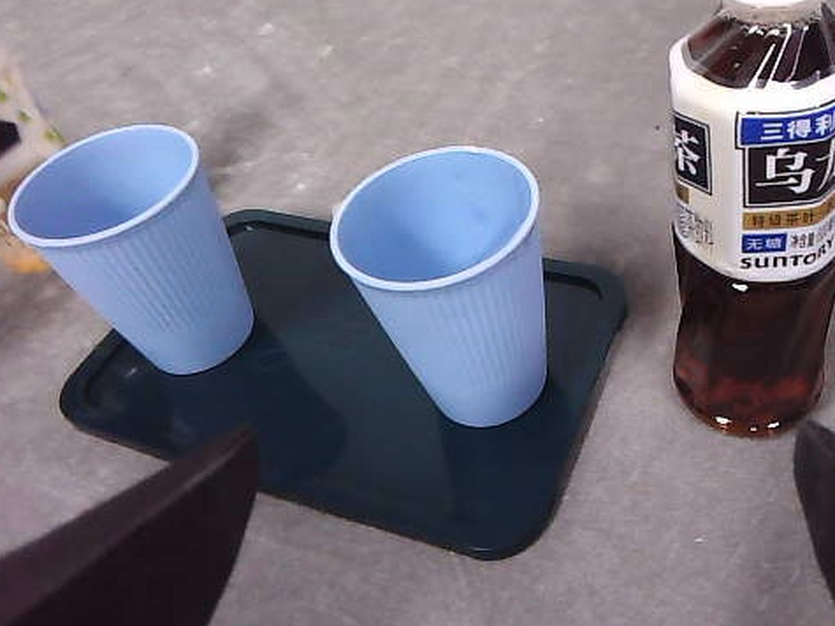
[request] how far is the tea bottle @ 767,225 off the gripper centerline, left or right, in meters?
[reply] right: 0.077 m
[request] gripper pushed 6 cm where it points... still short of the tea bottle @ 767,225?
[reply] yes
